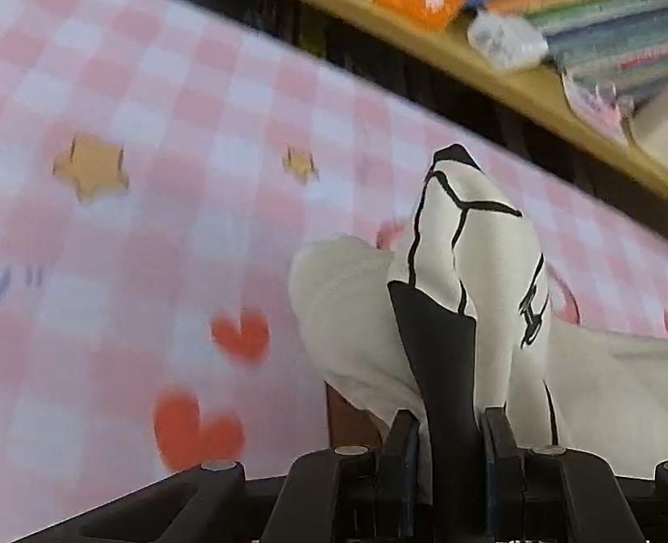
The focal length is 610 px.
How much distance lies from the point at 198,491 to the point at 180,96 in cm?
25.4

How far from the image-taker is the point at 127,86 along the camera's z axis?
0.290 m

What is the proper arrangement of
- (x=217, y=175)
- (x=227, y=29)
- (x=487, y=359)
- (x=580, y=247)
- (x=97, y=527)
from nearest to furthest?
(x=97, y=527)
(x=487, y=359)
(x=217, y=175)
(x=227, y=29)
(x=580, y=247)

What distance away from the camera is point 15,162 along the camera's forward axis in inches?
9.24

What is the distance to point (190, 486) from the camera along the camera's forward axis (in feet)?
0.295

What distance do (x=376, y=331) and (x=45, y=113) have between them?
201 mm

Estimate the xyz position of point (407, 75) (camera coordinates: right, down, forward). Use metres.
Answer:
(0.049, -0.139, 0.416)

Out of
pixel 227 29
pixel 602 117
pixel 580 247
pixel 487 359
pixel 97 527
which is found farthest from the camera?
pixel 602 117

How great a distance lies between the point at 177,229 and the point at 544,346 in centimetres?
16.5

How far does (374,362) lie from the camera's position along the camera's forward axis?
14.7 cm

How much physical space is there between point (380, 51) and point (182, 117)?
175 mm

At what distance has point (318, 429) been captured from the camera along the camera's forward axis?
0.762 feet

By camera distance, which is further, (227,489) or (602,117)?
(602,117)

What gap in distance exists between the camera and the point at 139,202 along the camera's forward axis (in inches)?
10.06

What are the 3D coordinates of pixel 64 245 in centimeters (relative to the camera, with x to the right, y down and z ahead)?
(-10.8, -1.0, 22.6)

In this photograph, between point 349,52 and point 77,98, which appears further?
point 349,52

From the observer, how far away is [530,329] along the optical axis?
15.4 cm

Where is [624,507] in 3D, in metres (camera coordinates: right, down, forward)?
(0.040, 0.034, 0.075)

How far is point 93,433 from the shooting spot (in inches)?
7.55

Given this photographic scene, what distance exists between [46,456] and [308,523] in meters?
0.140

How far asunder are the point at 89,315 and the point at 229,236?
0.076 m

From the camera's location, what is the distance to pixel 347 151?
340mm

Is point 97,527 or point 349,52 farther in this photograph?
point 349,52
